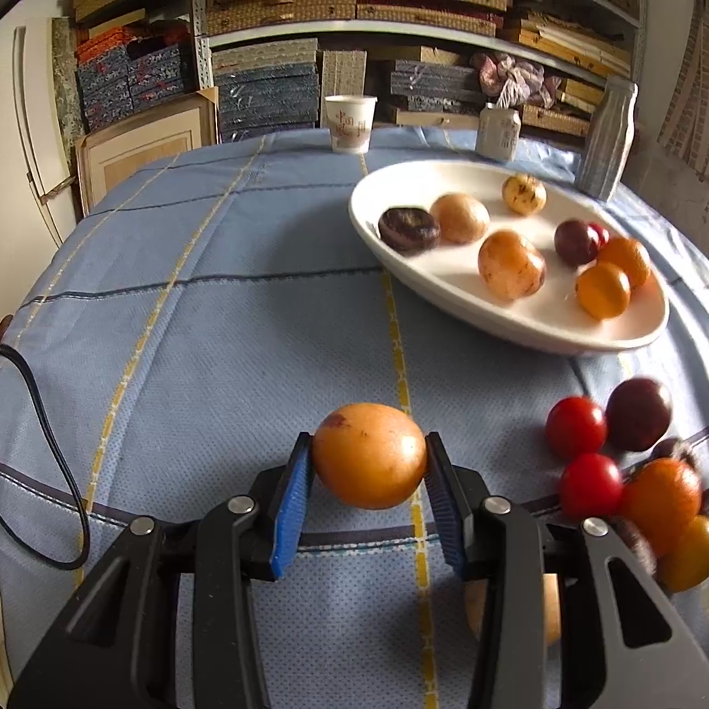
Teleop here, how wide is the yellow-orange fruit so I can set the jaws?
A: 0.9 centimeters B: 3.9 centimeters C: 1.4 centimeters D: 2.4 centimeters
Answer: B: 3.9 centimeters
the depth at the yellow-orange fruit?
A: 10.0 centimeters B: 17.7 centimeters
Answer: A: 10.0 centimeters
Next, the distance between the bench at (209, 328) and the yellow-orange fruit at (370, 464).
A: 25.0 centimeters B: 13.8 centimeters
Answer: B: 13.8 centimeters
